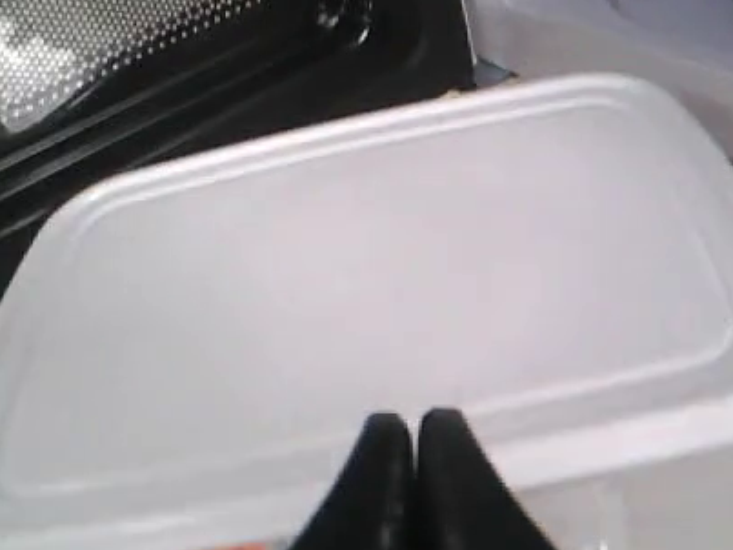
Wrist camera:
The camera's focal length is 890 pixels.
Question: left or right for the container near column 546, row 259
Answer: right

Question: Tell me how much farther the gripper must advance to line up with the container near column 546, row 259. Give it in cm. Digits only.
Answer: 8

